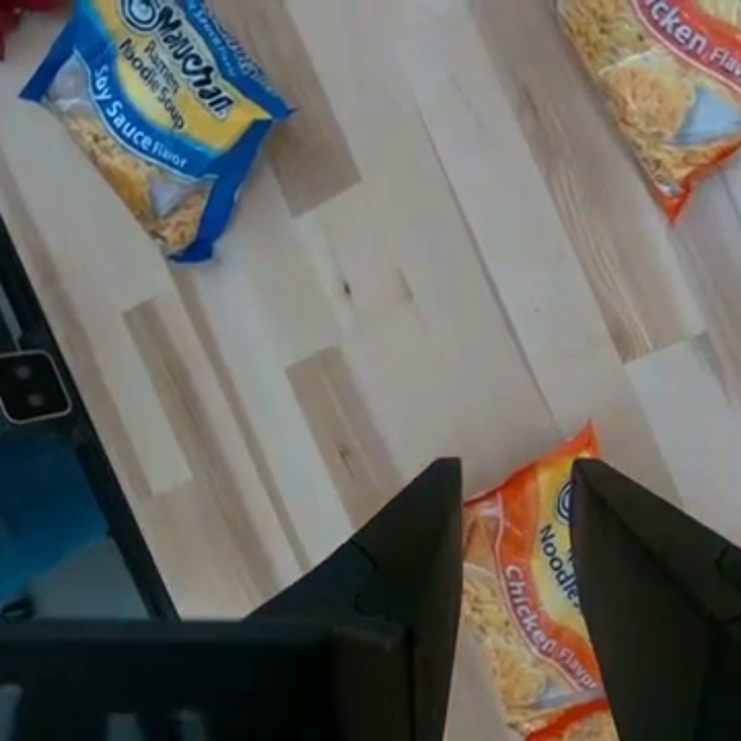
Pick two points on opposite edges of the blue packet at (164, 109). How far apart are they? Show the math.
Real span ≈ 9.9 cm
Opposite edges: (99, 169), (236, 44)
Span in the image = √((236 − 99)² + (169 − 44)²) = 185 px
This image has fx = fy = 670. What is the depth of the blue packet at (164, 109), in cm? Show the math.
Distance from the camera = focal length × real span / span in the image = 670 × 9.9 / 185 = 35.9 cm
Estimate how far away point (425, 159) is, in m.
0.353
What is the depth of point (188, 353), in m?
0.402
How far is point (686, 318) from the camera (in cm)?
32.9
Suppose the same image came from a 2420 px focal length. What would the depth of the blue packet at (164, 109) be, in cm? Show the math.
Distance from the camera = focal length × real span / span in the image = 2420 × 9.9 / 185 = 129.5 cm
